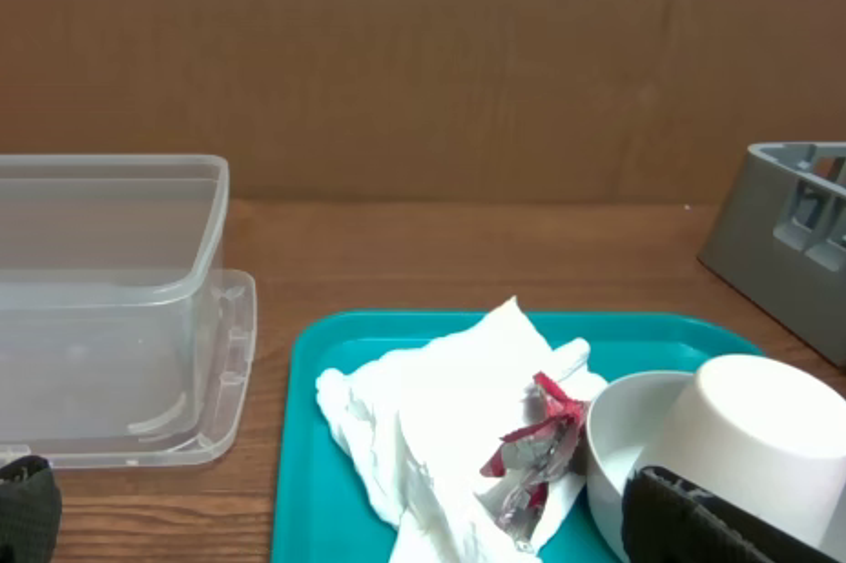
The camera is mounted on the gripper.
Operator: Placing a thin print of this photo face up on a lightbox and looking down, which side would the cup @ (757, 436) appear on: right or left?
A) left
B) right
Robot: B
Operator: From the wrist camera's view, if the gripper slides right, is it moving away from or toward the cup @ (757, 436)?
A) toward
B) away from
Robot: A
